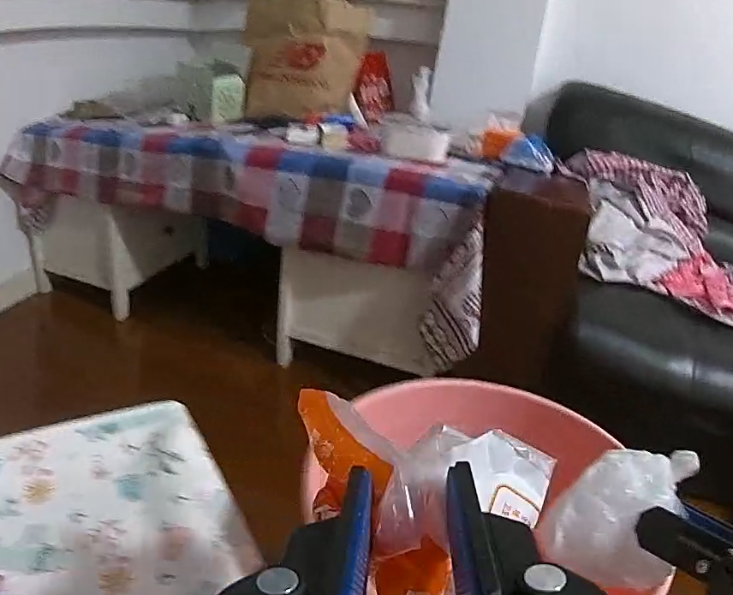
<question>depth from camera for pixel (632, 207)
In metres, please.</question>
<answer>1.12 m</answer>
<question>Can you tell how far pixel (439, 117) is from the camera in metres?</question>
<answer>1.47 m</answer>
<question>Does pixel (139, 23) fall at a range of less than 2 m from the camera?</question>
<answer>Yep</answer>
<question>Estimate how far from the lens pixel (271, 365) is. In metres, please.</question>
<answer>1.28 m</answer>
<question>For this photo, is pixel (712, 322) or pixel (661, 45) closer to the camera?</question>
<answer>Pixel (712, 322)</answer>
